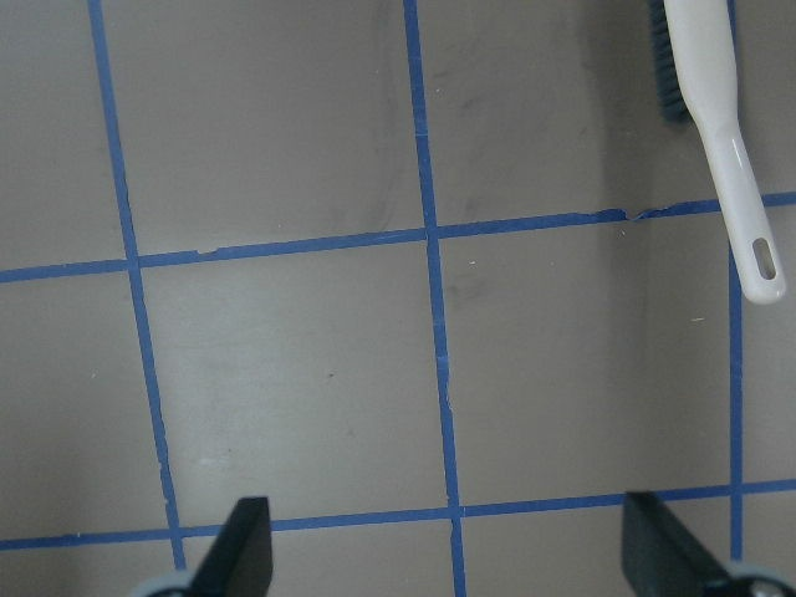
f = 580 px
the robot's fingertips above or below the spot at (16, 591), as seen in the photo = above
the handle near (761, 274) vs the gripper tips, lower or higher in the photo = higher
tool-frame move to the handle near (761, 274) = 22 cm to the right; 5 cm up; 22 cm forward
